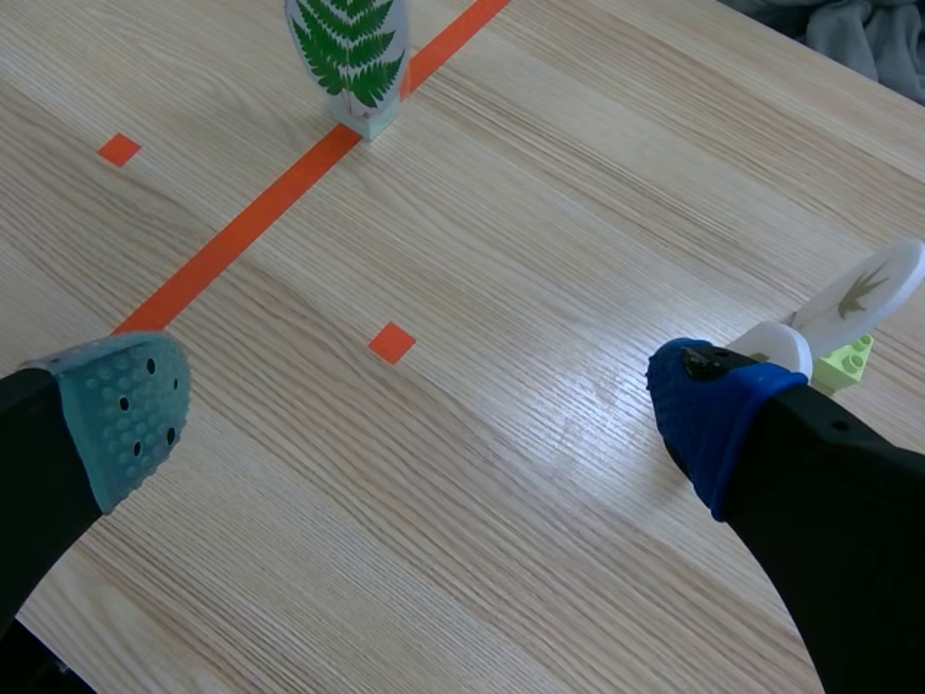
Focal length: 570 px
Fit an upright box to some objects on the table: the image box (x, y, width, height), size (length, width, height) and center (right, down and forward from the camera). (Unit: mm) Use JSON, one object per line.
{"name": "green fern leaf cutout", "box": [348, 53, 55, 55], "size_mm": [30, 10, 57], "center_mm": [-53, -149, 350]}
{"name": "green fern leaf cutout", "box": [291, 19, 53, 76], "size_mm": [35, 7, 61], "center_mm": [-88, -163, 350]}

